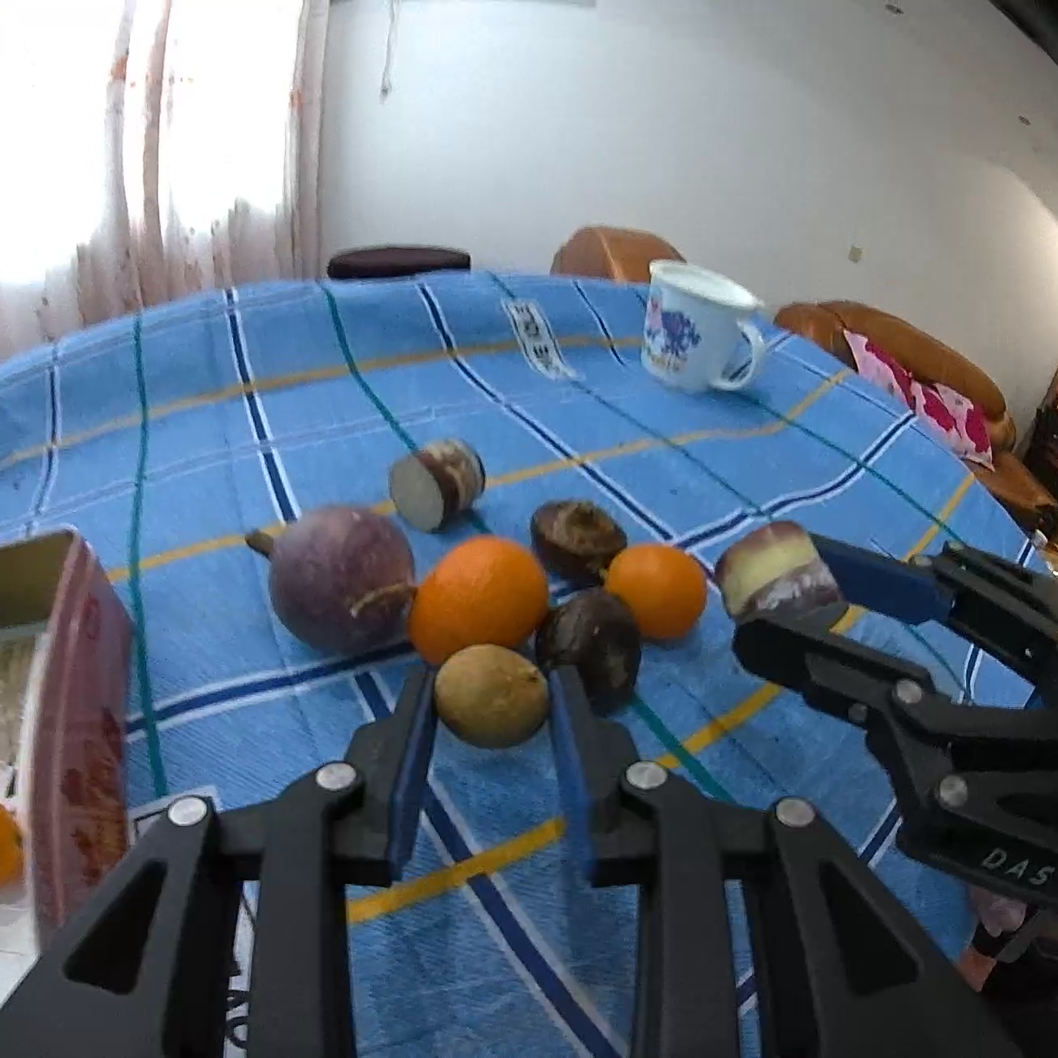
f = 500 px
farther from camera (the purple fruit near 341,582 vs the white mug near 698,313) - The white mug
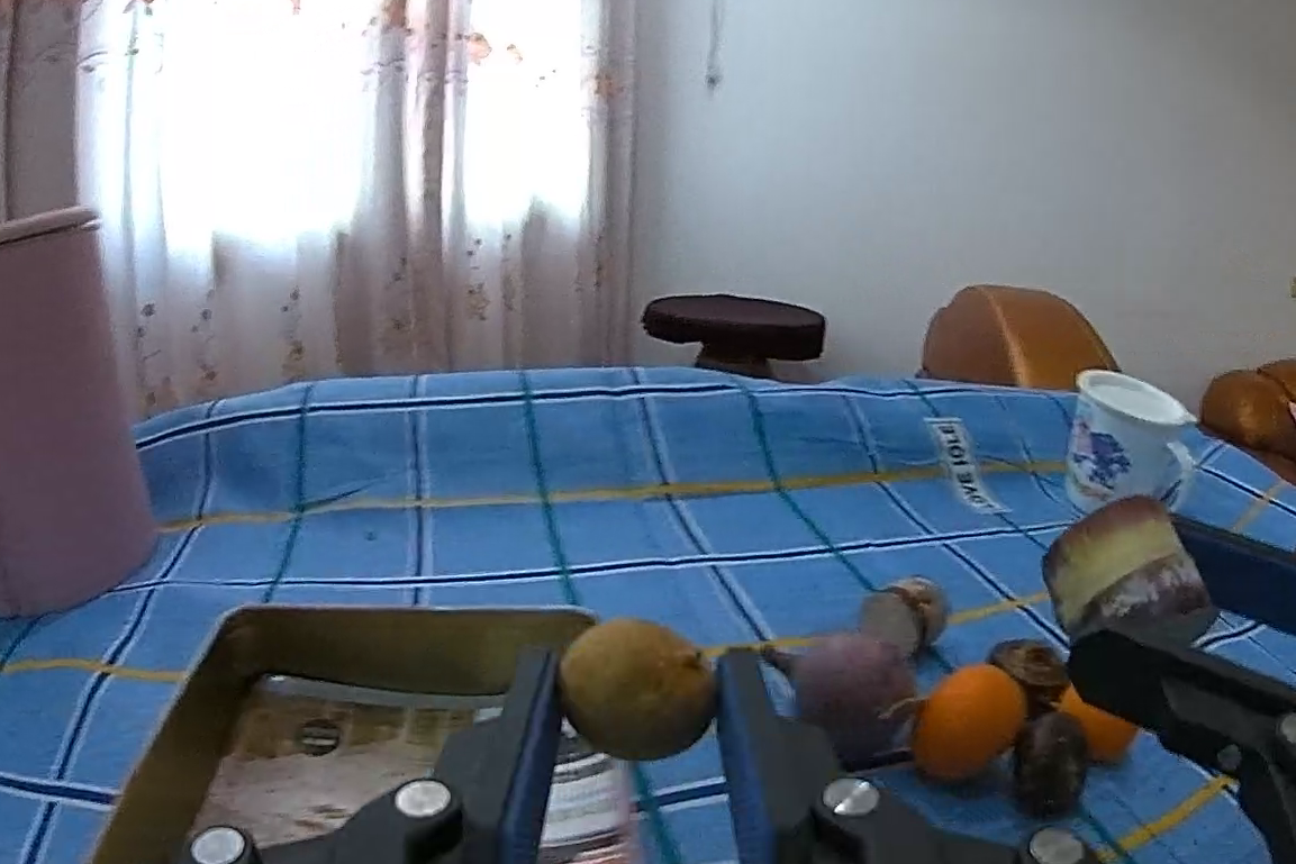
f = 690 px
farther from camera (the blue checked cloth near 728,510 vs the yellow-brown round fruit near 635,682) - The blue checked cloth
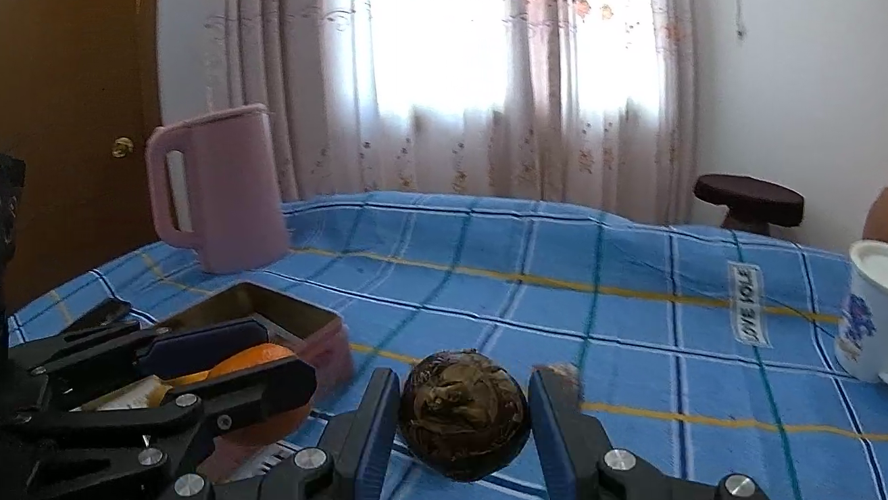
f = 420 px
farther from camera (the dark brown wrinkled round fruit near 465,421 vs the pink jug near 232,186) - The pink jug
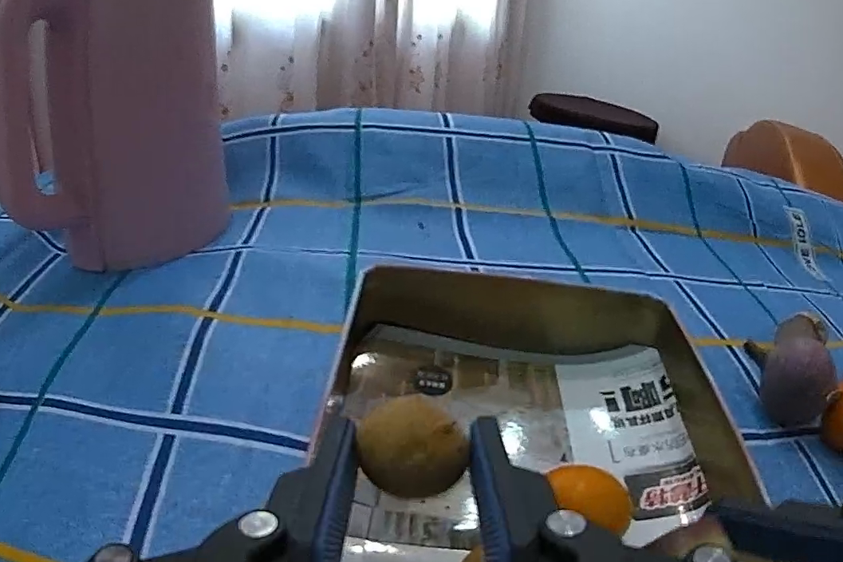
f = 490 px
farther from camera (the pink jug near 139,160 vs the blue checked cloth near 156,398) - The pink jug
